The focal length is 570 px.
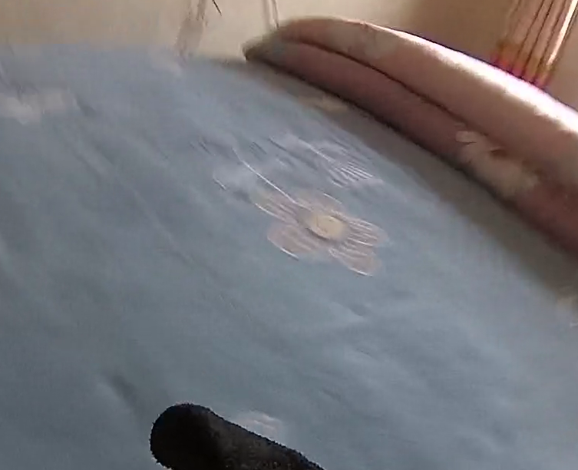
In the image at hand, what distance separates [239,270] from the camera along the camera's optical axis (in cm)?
54.0

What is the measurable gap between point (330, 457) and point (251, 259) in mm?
239

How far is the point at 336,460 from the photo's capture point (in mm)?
370

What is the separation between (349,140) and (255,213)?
0.41 metres

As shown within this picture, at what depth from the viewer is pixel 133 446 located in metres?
0.33

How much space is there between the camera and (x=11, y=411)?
323mm

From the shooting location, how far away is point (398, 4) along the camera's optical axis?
2363 millimetres

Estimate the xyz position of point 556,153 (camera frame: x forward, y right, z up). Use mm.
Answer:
(952, 477, 166)

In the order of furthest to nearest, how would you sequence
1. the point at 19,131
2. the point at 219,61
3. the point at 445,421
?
the point at 219,61
the point at 19,131
the point at 445,421

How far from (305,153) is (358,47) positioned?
53.5cm

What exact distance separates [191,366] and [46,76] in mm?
714

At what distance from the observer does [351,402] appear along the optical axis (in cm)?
42.5

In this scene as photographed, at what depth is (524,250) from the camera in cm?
83.9

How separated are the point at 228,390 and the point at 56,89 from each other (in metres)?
0.66

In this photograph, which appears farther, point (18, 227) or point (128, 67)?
point (128, 67)

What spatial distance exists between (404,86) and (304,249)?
71.5 cm

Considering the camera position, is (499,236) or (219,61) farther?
(219,61)

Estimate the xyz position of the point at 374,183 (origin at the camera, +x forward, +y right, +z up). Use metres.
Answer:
(0.852, 0.126, 0.080)

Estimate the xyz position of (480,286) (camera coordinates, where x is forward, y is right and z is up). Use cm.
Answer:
(67.5, 23.4, -5.6)

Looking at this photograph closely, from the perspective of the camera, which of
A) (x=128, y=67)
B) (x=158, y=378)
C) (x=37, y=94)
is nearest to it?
(x=158, y=378)

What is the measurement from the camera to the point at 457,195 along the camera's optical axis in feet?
3.13

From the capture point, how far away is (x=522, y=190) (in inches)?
38.96

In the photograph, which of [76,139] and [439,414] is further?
[76,139]
